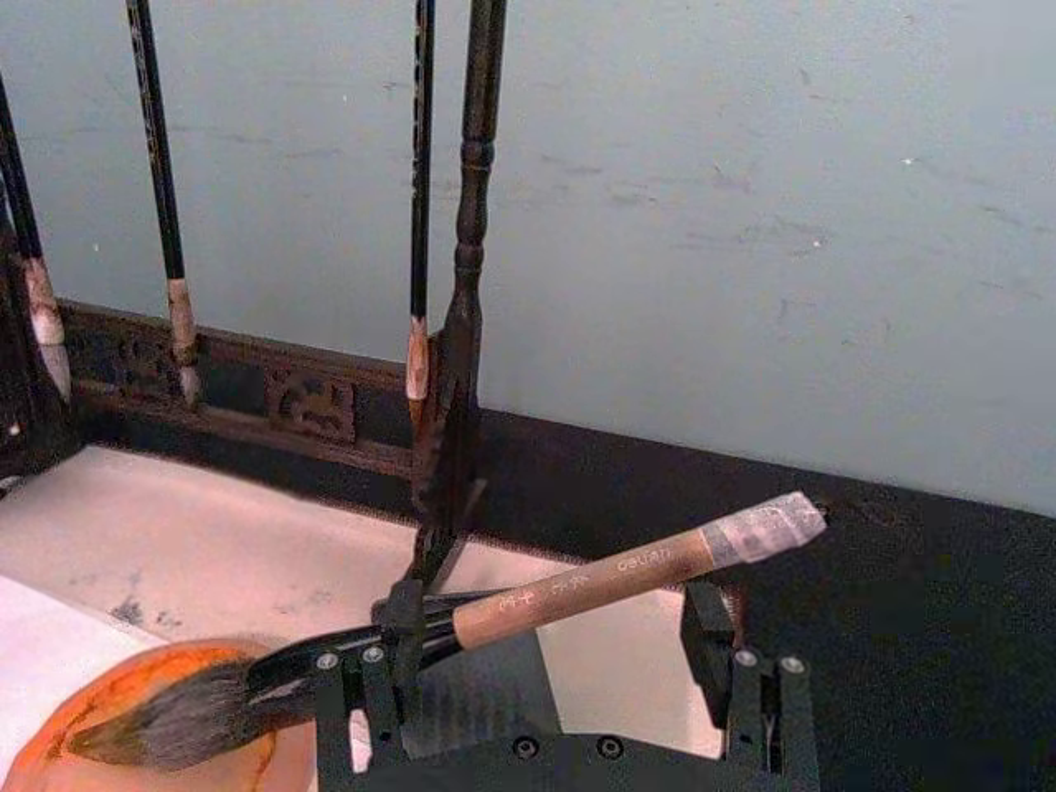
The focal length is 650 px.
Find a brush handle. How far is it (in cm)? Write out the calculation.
Pixel: (753, 535)
Edges: (458, 635), (818, 511)
Apparent size = sqrt((818 - 458)^2 + (635 - 511)^2) = 381 px
True size ≈ 11.3 cm
Distance = focal length * true size / apparent size = 650 * 11.3 / 381 = 19.3 cm
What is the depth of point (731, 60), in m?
0.36
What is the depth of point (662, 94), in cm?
38.0
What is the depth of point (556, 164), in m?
0.41
